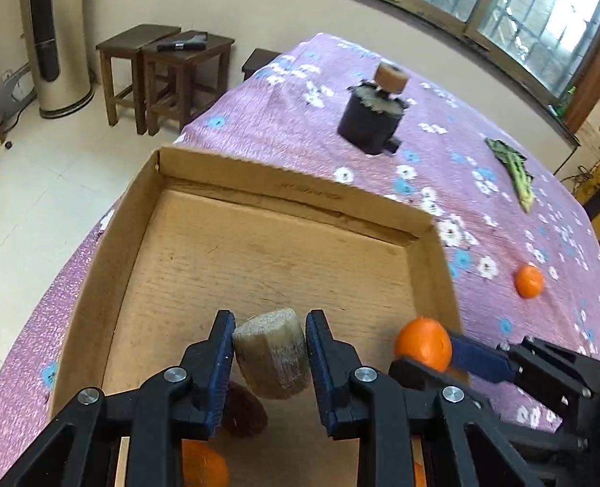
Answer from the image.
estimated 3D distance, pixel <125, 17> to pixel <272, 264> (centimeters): 175.3
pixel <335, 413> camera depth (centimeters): 7.0
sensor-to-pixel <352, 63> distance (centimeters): 45.5
